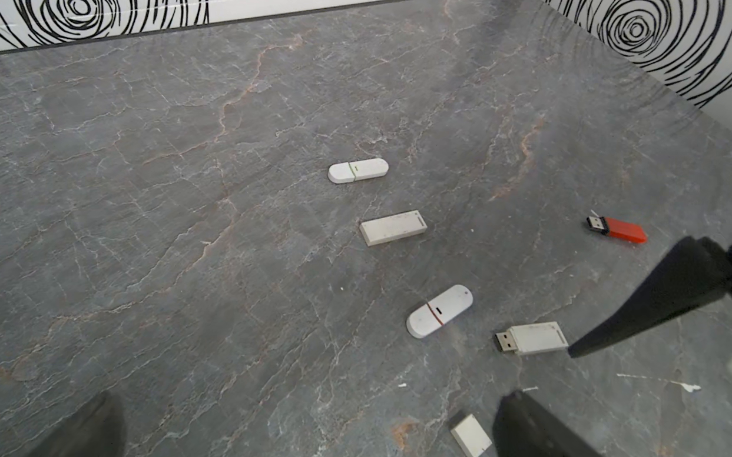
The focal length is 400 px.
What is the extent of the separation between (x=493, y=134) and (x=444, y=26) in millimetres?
212

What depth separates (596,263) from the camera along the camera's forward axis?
0.39 metres

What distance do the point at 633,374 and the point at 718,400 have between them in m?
0.07

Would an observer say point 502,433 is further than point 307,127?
No

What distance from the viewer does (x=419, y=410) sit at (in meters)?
0.28

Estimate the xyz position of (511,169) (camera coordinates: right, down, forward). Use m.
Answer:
(0.147, -0.060, 0.434)

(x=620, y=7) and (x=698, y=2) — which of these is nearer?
(x=698, y=2)

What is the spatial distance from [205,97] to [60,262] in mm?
195

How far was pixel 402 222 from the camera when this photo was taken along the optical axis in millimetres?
344

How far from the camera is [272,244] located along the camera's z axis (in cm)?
30.5

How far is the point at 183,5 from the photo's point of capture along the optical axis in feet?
1.43

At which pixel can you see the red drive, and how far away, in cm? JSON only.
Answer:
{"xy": [620, 229], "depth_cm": 41.6}

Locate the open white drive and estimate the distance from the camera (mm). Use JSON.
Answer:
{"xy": [536, 337], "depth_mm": 323}

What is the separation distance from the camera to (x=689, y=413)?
0.34 metres

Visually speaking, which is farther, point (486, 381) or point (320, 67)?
point (320, 67)

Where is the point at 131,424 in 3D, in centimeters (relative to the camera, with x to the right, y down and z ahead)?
(-13.3, 10.4, 21.7)

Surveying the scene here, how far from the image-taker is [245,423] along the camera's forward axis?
23.8 centimetres

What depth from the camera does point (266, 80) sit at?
0.41 meters

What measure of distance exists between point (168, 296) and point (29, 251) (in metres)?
0.10
